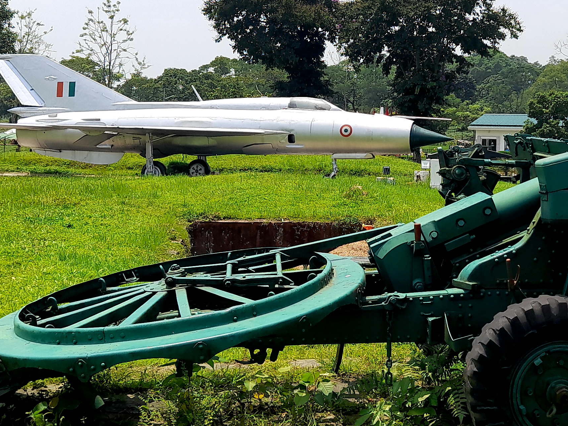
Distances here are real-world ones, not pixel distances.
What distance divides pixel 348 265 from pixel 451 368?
3.39 ft

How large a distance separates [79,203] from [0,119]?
60.5m

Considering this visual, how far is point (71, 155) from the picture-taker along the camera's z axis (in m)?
25.6

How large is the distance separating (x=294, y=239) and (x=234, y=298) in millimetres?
8758

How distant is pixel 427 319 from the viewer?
476 cm

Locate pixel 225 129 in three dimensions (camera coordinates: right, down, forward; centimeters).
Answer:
(-174, -261, 2367)

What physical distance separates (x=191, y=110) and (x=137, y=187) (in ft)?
26.7

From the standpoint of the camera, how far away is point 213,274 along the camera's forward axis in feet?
17.3

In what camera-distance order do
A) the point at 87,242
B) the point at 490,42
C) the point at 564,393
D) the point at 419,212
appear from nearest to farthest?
the point at 564,393 < the point at 87,242 < the point at 419,212 < the point at 490,42

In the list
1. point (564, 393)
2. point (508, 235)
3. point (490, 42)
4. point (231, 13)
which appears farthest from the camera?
point (231, 13)

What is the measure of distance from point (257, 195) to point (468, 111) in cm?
5010

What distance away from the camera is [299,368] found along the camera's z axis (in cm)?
645

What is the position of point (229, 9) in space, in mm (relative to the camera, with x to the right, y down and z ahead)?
(-3461, -13367, 49511)

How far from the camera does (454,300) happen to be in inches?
188

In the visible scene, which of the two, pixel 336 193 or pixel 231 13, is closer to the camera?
pixel 336 193

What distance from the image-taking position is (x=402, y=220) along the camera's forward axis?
1396 cm

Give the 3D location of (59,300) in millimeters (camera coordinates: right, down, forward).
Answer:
(-1417, 554, 5168)

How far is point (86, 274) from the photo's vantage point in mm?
9107

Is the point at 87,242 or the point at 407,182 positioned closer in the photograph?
the point at 87,242

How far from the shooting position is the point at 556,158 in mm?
4492

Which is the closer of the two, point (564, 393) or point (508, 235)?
point (564, 393)

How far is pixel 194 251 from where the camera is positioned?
43.2 ft

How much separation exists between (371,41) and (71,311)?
130 feet
